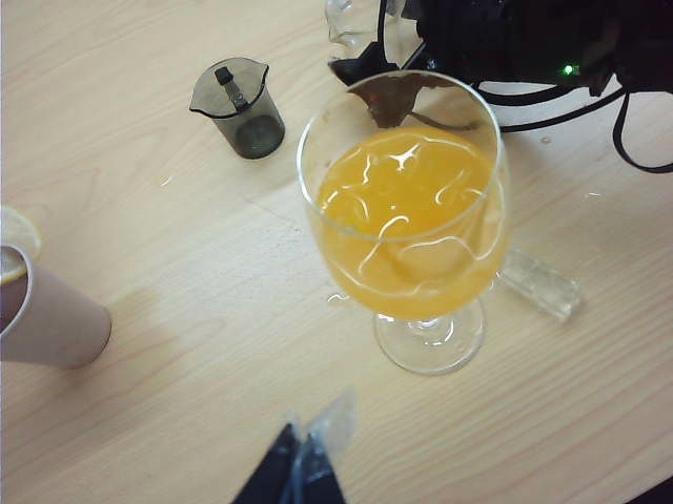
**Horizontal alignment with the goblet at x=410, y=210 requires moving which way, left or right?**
right

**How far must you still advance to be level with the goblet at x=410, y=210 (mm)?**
103

